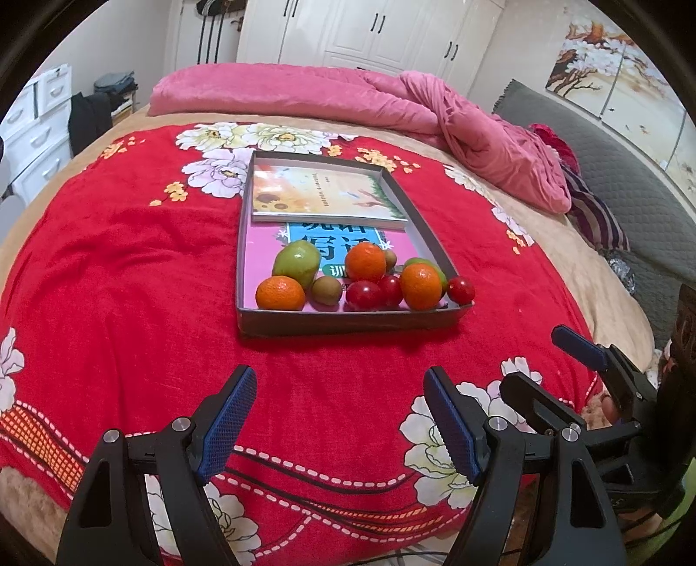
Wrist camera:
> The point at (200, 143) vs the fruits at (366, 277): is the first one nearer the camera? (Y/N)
N
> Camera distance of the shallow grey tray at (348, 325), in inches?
8.7 inches from the camera.
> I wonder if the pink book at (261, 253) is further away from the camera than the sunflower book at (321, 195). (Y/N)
N
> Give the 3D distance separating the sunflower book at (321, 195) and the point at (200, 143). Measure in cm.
Roughly 26.7 centimeters in a straight line.
